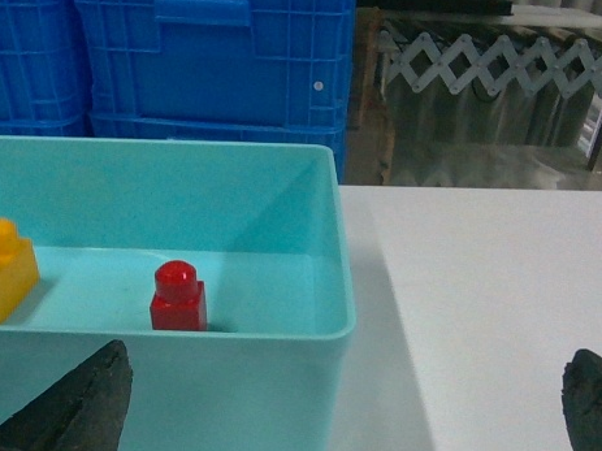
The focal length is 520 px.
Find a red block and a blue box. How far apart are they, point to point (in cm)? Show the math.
Red block: pixel (180, 296), depth ≈ 31.7 cm
Blue box: pixel (265, 404), depth ≈ 22.9 cm
Gap across the image ≈ 6.9 cm
Depth gap = 31.7 − 22.9 = 8.8 cm
Straight-line distance = √(gap across the image² + depth gap²) = √(6.9² + 8.8²) = 11.2 cm
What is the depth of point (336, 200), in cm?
31.9
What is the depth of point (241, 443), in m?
0.249
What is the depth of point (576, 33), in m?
1.455
